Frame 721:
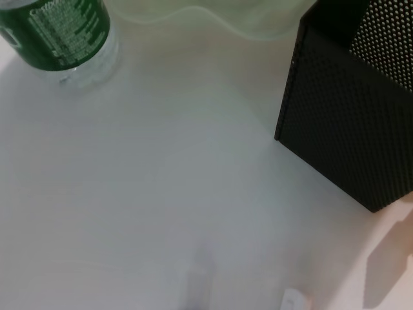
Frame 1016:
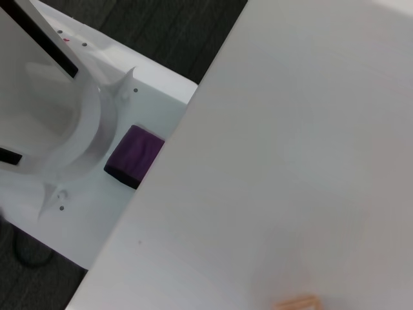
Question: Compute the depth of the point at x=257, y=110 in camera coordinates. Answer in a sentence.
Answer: Relative to the camera, the point at x=257, y=110 sits at a depth of 0.212 m.

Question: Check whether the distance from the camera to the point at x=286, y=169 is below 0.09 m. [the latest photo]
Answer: No

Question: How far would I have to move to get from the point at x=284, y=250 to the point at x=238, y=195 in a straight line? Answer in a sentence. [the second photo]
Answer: Between the point at x=284, y=250 and the point at x=238, y=195, the distance is 0.036 m.

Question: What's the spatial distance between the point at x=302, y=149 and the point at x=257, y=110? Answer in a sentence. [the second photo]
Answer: Measured in 3D, the distance from the point at x=302, y=149 to the point at x=257, y=110 is 0.032 m.

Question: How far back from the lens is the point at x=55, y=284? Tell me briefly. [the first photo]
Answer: The scene depth at the point at x=55, y=284 is 0.215 m.

